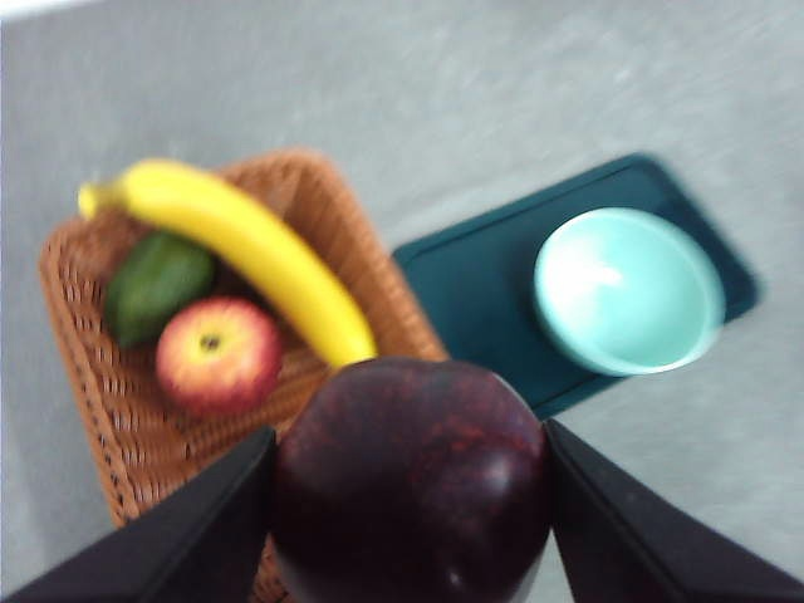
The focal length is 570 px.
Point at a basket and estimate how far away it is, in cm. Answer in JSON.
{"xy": [140, 429], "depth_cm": 33.1}
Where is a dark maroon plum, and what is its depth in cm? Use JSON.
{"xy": [411, 478], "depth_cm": 9.3}
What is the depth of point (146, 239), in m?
0.36
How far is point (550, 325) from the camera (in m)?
0.39
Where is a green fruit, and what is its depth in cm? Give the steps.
Position in the image: (155, 283)
Edge pixels: (108, 326), (198, 246)
Size in the image = sqrt((198 - 108)^2 + (326 - 246)^2) = 120 px
Physical size: about 7.3 cm
Distance from the camera = focal length * physical size / size in the image = 570 * 7.3 / 120 = 34.7 cm
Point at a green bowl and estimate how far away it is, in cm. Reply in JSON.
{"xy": [628, 293], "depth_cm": 43.7}
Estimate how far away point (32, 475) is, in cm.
35.3
